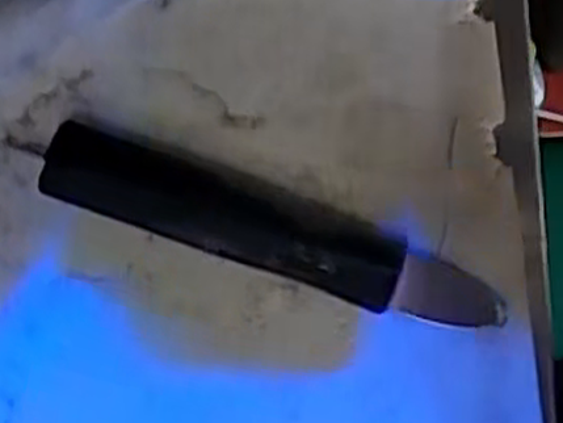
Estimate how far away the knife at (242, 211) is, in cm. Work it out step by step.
Opposite edges: (46, 150), (504, 313)
Actual size parallel to the image plane ≈ 17.2 cm
Size in pixels = sqrt((504 - 46)^2 + (313 - 150)^2) = 486 px
Focal length ≈ 970 px
Distance = focal length * actual size / size in pixels = 970 * 17.2 / 486 = 34.3 cm
